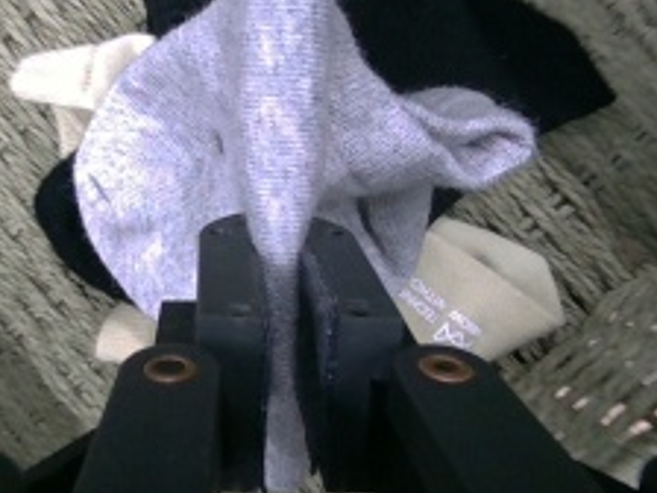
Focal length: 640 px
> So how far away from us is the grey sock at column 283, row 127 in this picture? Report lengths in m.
0.093
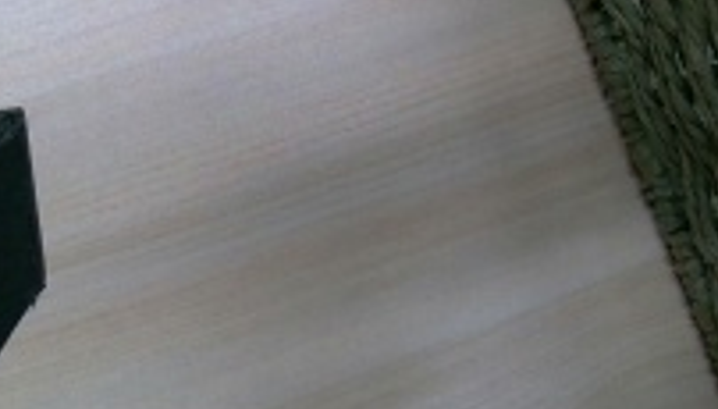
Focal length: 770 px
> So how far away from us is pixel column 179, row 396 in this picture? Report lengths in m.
0.174
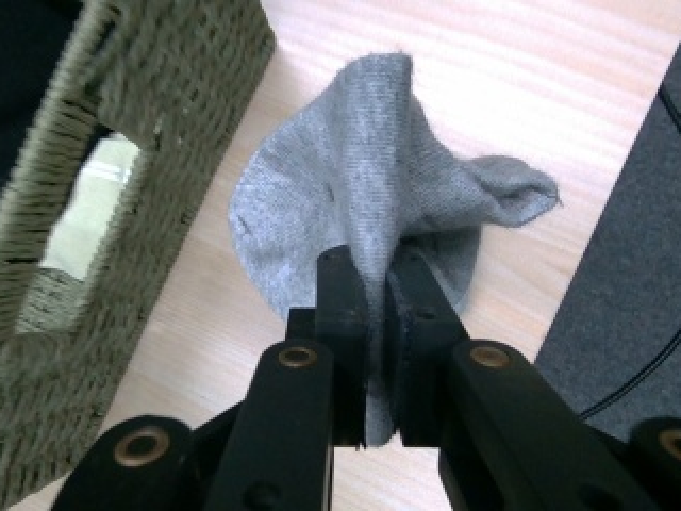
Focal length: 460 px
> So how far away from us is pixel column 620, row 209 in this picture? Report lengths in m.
0.898
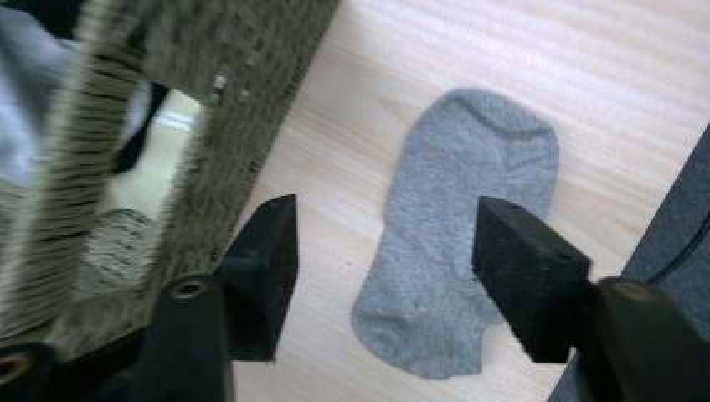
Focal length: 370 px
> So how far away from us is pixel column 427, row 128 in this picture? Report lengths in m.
0.189
